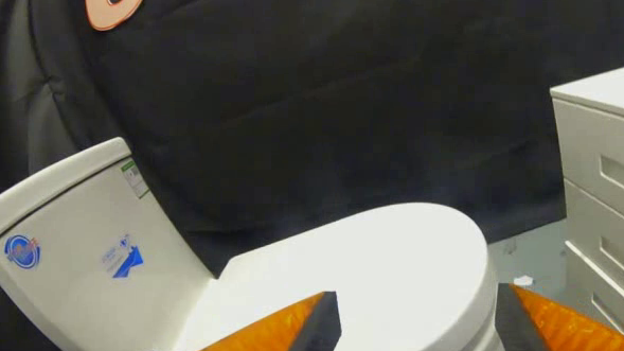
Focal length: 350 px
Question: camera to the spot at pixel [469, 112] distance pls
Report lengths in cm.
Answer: 91.0 centimeters

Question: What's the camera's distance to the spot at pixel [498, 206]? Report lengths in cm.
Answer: 101.3 centimeters

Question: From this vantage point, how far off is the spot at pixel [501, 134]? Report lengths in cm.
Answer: 91.9 centimeters

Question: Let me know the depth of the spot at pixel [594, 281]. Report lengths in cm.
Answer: 36.4 centimeters

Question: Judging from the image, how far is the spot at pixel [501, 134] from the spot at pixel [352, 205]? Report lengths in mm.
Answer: 528 millimeters

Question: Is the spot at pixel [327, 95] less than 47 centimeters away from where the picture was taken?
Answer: no

